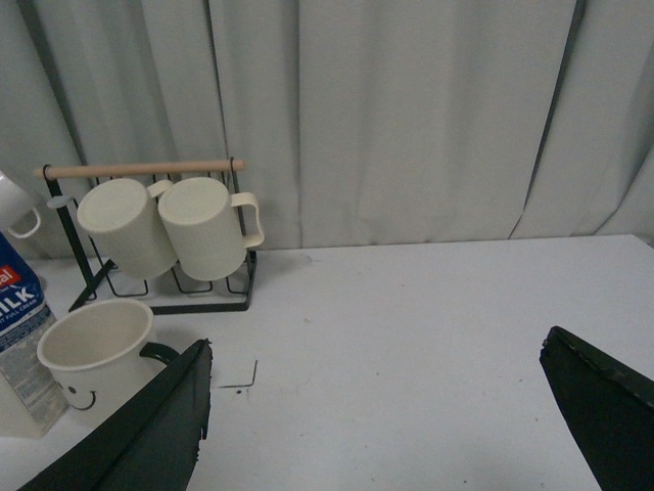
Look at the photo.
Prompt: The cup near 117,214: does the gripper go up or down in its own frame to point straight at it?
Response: Down

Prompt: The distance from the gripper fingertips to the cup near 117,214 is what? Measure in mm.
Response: 395 mm

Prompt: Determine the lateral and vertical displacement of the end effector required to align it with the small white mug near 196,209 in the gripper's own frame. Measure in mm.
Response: Left 145 mm; down 105 mm

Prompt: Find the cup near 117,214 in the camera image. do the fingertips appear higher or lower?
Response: Lower

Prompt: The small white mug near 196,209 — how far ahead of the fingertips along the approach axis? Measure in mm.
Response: 312 mm

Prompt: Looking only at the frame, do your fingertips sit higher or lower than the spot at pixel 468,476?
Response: Higher

